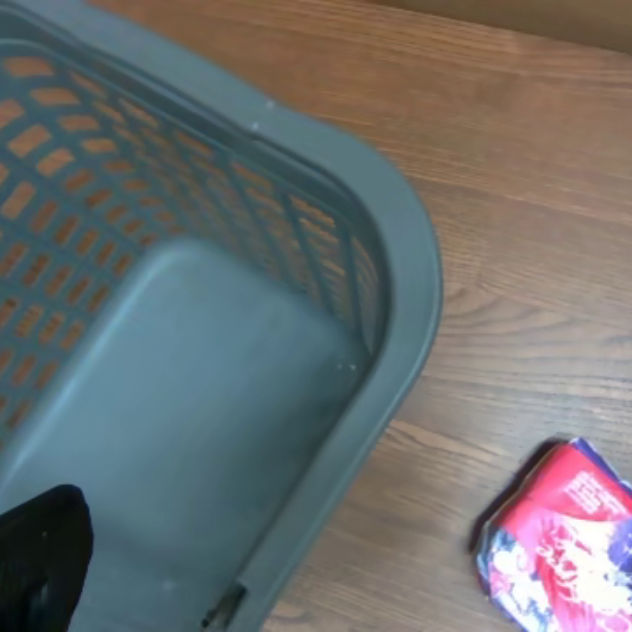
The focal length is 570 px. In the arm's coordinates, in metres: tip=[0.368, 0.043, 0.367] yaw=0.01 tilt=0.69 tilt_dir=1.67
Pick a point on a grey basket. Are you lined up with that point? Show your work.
Grey basket: pixel (127, 280)
Going straight down, the gripper lands at: (406, 465)
Offset right in the picture ≈ -0.235 m
Offset up in the picture ≈ 0.148 m
Picture right, in the arm's axes = (cos(yaw), sin(yaw)) = (cos(0.01), sin(0.01)) = (1.000, 0.010)
Picture up, in the arm's axes = (-sin(yaw), cos(yaw)) = (-0.010, 1.000)
Move = offset right × picture right + offset up × picture up = -0.235 × (1.000, 0.010) + 0.148 × (-0.010, 1.000) = (-0.236, 0.146) m
Target = tip + move = (0.368, 0.043) + (-0.236, 0.146) = (0.132, 0.189) m
Length of the move = √((-0.236)² + 0.146²) = 0.278 m
Lined up (within 0.02 m)? 0.278 ≥ 0.02, so no
